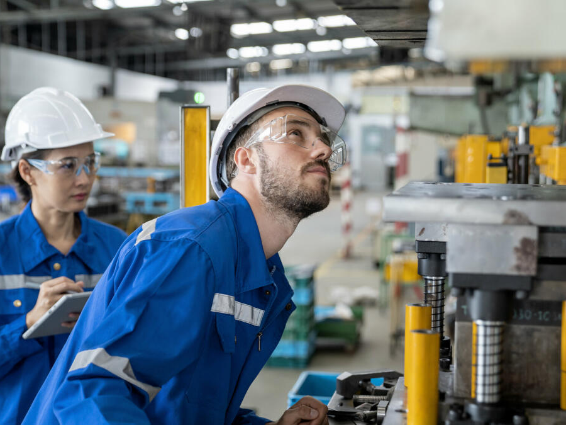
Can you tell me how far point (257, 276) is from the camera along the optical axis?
4.98ft

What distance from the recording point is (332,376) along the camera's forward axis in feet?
9.44

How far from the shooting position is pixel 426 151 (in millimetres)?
10020

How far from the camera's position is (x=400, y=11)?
4.16 feet

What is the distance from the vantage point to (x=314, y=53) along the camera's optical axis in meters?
19.3

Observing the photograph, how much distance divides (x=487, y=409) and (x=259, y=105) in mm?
931

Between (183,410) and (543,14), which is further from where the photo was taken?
(183,410)

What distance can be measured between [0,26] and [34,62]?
2.02 metres

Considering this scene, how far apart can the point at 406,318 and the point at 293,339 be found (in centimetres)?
409

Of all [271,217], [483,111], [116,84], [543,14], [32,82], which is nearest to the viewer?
[543,14]

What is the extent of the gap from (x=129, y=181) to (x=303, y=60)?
1221 centimetres

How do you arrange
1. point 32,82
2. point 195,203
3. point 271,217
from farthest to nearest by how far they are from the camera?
point 32,82 > point 195,203 > point 271,217

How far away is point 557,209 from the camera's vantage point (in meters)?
1.03

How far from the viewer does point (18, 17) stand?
442 inches

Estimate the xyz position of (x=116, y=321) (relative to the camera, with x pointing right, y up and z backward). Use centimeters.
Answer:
(-32, -21, -127)

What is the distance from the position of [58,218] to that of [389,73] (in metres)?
19.1

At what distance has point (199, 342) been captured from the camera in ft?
4.46

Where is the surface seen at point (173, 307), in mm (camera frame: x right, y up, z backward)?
(-216, -188, -1313)

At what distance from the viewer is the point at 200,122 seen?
222cm

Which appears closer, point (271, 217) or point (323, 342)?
point (271, 217)

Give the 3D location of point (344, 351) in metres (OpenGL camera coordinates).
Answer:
(0.54, -1.21, -5.81)

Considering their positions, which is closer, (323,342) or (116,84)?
(323,342)

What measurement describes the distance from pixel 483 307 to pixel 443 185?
1.65ft
